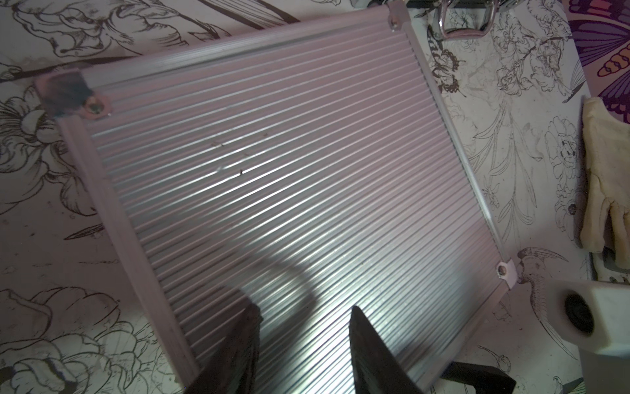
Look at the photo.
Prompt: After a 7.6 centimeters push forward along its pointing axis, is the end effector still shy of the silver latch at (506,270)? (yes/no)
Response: no

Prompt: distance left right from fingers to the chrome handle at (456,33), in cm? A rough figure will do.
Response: Maybe 18 centimeters to the right.

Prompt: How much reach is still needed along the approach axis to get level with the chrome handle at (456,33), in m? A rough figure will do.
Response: Roughly 0.24 meters ahead of the tips.

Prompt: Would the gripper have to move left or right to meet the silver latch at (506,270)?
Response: From what I can see, right.

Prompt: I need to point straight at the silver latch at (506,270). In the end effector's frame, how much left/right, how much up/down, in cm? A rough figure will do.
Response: It's 15 centimeters to the right and 3 centimeters down.

